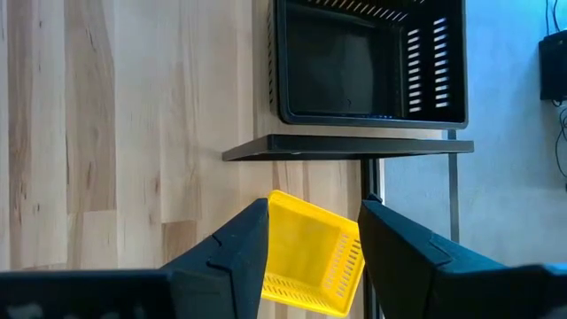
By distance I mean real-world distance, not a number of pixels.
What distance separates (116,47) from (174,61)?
0.197 ft

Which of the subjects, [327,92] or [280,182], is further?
[280,182]

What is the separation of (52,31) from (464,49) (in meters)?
0.384

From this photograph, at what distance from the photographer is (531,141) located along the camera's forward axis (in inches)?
82.62

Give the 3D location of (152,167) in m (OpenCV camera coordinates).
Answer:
(-0.152, 0.008, 0.317)

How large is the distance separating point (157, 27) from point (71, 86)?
0.111 m

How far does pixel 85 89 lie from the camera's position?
29.4 centimetres

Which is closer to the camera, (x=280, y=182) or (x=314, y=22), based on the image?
(x=314, y=22)

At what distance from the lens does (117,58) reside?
30.8 cm

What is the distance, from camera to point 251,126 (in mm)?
367

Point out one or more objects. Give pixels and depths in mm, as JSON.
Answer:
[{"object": "loose yellow basket", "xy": [309, 252], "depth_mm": 390}]

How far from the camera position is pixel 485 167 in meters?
1.879

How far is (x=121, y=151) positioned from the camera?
30.5 centimetres

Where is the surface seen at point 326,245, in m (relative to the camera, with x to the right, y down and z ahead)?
(0.051, 0.121, 0.400)

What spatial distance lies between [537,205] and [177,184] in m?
2.660

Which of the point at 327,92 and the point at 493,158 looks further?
the point at 493,158

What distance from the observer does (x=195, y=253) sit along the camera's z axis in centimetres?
6.3

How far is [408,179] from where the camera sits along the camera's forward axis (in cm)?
160.9
